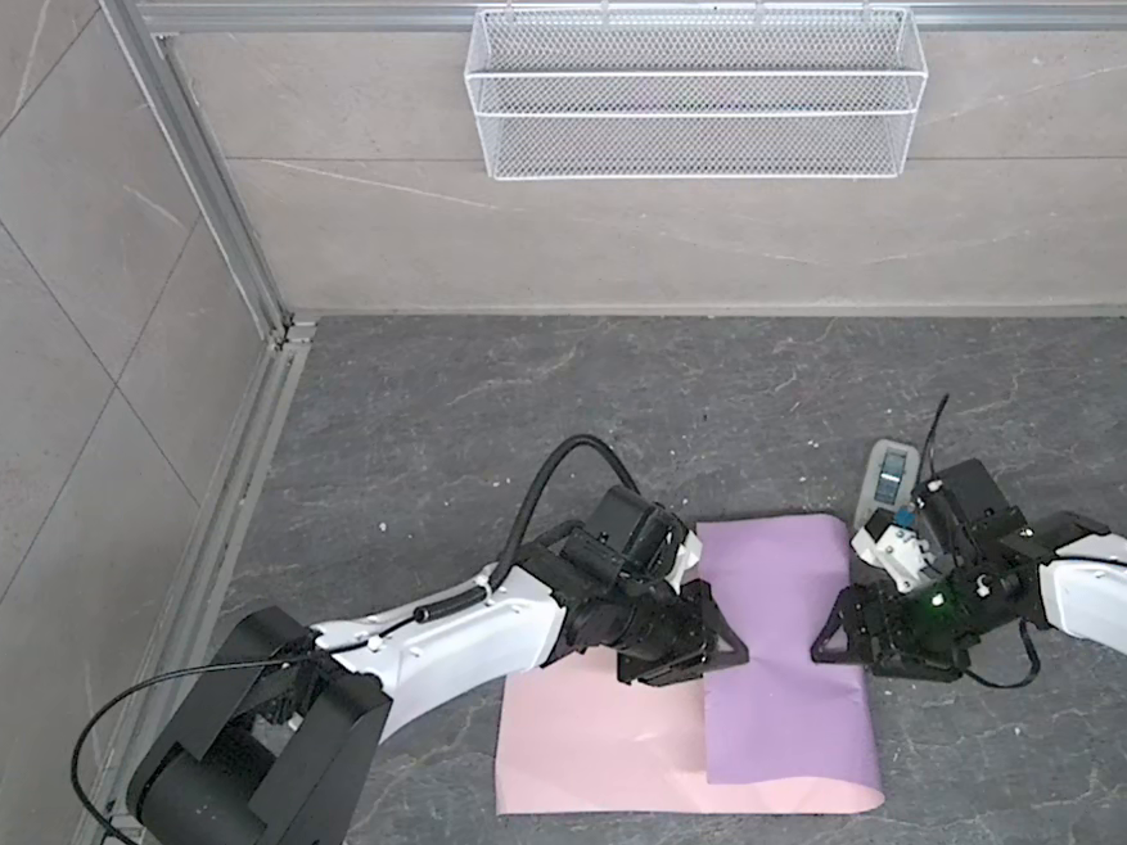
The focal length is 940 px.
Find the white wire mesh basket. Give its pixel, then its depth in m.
(548, 109), 0.952 m
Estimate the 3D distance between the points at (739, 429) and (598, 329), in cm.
23.9
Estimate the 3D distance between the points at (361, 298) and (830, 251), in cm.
62.1
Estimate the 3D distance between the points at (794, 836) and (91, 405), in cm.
77.2
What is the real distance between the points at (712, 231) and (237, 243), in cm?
57.9
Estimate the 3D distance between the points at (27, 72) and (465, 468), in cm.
55.3
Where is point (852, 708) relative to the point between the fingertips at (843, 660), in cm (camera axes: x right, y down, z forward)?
0.1, 3.2, -3.7
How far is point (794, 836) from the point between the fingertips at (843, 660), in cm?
15.8
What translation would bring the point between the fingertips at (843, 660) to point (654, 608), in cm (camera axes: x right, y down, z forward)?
-17.2, -7.2, -10.0
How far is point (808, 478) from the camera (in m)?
1.07
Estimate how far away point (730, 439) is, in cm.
110.3
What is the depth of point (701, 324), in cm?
122.0
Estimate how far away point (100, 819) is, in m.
0.46
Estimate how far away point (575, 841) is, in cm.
82.3
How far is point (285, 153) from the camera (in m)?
1.08
